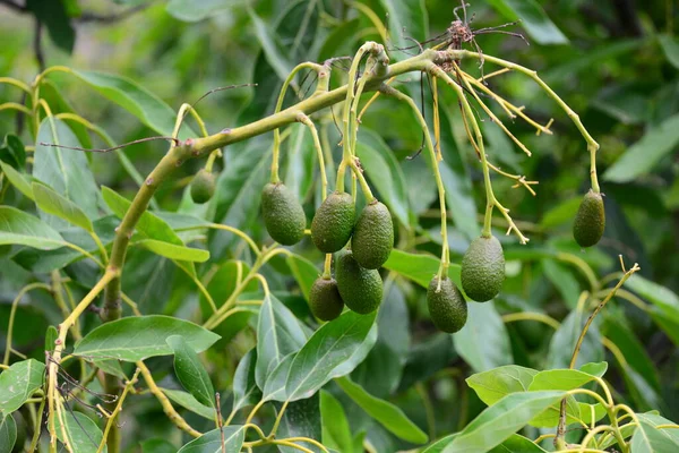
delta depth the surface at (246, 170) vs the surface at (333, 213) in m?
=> 0.54 m.
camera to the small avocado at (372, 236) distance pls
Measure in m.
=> 1.10 m.
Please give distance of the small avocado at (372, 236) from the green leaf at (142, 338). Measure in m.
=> 0.28 m.
